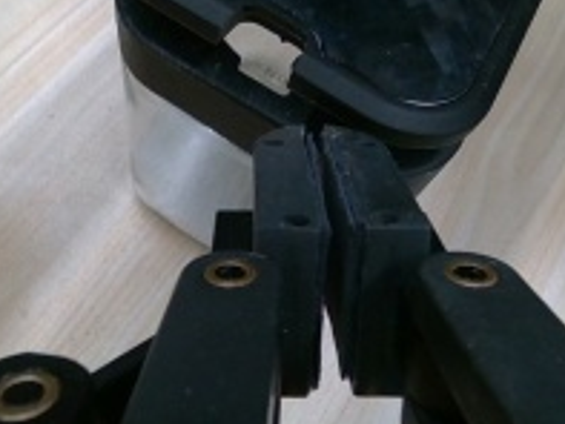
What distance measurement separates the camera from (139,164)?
16.0cm

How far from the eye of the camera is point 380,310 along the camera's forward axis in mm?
79

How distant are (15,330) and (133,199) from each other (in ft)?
0.160

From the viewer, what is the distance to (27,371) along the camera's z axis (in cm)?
6.2

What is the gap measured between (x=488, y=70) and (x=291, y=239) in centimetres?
6.0

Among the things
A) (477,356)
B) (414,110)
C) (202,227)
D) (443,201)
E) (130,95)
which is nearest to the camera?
(477,356)

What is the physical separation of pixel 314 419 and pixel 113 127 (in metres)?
0.106

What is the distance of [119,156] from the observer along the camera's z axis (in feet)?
0.629

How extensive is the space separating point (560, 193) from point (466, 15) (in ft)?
0.390

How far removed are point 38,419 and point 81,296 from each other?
4.82 inches

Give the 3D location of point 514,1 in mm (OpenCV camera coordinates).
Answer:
(46, -42, 123)

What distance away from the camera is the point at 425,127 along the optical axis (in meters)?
0.106

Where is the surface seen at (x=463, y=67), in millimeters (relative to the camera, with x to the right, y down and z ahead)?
(33, -26, 113)

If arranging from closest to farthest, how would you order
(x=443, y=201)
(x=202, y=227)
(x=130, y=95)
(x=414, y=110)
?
(x=414, y=110)
(x=130, y=95)
(x=202, y=227)
(x=443, y=201)

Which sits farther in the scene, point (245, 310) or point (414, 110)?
point (414, 110)

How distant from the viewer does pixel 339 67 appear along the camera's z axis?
0.103 meters

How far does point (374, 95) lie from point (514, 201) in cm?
12.6

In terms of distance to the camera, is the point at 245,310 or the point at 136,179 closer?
the point at 245,310

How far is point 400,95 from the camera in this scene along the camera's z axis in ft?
0.344

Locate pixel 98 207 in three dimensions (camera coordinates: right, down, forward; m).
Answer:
(-0.054, -0.001, 0.184)

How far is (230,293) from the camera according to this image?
0.068m

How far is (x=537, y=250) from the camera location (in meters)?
0.205

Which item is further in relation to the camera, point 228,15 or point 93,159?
point 93,159
